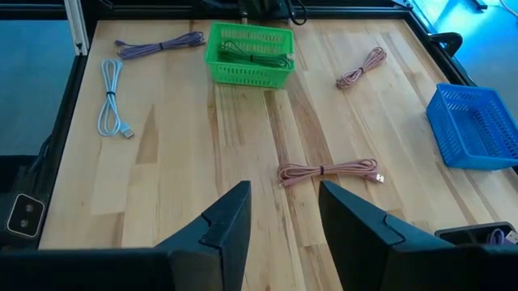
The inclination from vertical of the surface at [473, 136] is 88°.
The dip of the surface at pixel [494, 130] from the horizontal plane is 74°.
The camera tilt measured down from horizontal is 58°.
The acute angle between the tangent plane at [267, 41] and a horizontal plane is 75°.
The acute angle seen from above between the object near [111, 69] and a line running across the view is 70°.
